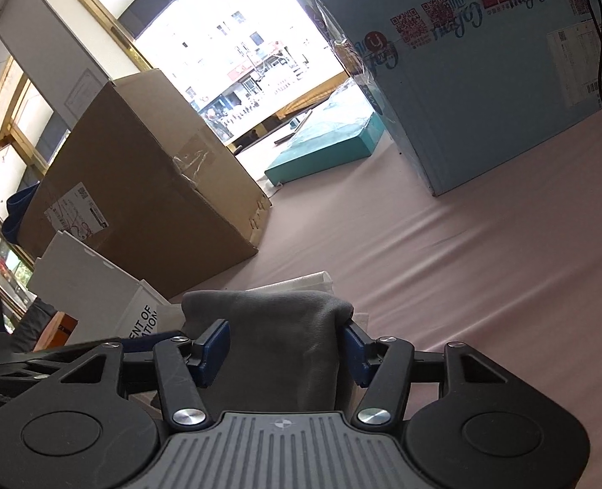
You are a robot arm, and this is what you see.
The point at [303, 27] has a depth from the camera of 273.8 cm.
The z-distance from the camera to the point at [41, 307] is 152.9 cm.
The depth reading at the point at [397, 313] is 20.5 cm.
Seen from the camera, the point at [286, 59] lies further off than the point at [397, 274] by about 270.3 cm.
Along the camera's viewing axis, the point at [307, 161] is 47.7 cm out.
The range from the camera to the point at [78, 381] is 6.4 cm.
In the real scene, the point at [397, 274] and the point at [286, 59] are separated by 336.2 cm, point to point.
